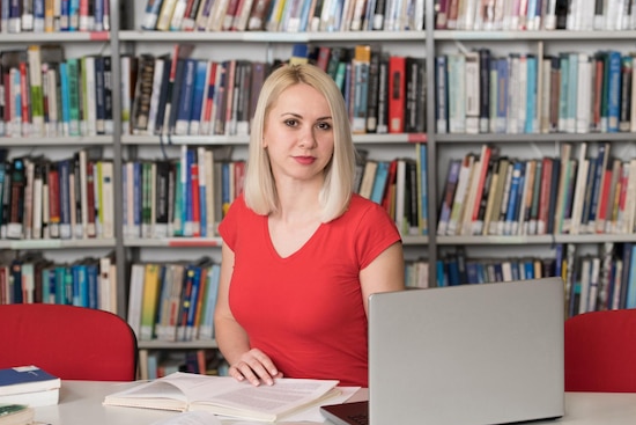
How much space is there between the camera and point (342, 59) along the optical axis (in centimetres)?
347

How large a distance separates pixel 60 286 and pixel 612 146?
2.06 m

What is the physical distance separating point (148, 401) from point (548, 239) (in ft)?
6.65

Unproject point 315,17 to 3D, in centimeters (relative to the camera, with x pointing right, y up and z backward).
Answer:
(-1, 67, -342)

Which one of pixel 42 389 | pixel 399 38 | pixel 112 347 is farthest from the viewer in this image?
pixel 399 38

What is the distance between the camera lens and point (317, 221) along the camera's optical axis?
7.38ft

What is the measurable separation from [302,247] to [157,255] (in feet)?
5.45

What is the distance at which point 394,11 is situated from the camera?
3424mm

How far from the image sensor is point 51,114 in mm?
3455

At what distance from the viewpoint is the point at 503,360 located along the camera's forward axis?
1.59 metres

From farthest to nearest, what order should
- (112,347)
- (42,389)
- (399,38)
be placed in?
(399,38)
(112,347)
(42,389)

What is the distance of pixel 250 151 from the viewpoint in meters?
2.36

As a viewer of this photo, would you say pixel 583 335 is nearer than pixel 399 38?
Yes

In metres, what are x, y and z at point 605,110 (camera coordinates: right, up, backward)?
(0.99, 0.35, -3.44)

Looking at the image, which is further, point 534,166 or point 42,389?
point 534,166

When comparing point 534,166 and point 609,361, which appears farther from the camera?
point 534,166

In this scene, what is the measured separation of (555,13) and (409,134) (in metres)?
0.65

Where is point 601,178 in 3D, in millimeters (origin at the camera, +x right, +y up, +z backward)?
(984, 116, -3455)

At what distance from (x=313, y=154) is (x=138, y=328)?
1543 millimetres

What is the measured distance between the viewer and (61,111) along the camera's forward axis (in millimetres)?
3471

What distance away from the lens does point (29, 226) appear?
11.5 ft

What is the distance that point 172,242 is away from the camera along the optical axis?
346cm

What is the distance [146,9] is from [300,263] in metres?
1.60
